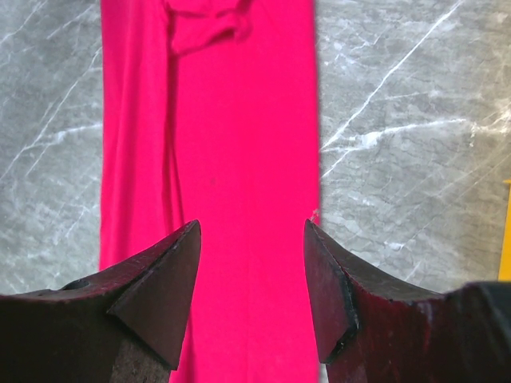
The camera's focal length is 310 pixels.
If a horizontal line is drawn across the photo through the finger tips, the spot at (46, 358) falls below it.
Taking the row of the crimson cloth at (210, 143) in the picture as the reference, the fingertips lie below it.
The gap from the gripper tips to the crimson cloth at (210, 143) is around 0.210 m.
